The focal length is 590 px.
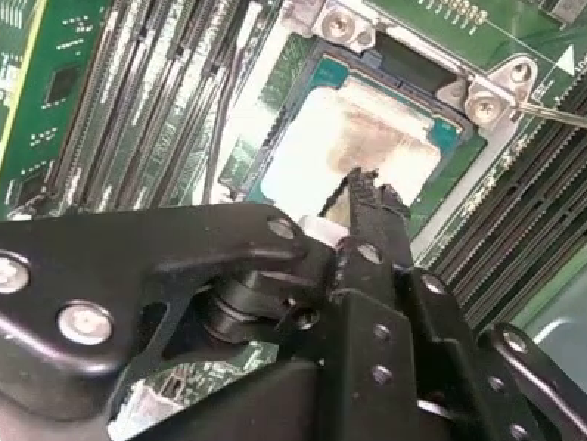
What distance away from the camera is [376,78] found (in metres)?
0.162

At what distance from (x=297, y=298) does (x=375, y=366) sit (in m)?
0.030

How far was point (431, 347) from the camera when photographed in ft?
0.339

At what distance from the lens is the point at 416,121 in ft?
0.539

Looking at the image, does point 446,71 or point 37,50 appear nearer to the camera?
point 37,50

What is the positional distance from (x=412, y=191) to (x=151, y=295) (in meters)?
0.106

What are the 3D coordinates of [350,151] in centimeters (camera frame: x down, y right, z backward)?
(-2.0, 1.6, -16.9)

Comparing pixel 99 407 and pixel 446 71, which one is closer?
pixel 99 407

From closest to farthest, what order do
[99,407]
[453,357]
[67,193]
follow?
1. [99,407]
2. [453,357]
3. [67,193]

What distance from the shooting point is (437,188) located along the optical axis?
0.594 ft

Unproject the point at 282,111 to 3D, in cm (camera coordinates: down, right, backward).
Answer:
(-3.1, -0.3, -17.0)

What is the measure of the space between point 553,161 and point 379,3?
0.071 m

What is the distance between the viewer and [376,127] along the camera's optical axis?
0.165 meters

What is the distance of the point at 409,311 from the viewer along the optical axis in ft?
0.380

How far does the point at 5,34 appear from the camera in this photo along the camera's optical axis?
166 mm

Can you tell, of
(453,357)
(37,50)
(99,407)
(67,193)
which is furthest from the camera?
(67,193)

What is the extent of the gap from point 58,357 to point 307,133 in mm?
114

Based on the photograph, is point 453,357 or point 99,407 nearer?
point 99,407

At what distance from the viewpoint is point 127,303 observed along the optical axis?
0.076m

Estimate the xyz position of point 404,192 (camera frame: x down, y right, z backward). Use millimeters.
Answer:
(-8, 33, -175)

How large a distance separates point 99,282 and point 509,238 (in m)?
0.144

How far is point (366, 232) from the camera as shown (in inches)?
5.31

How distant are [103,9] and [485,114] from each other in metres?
0.105
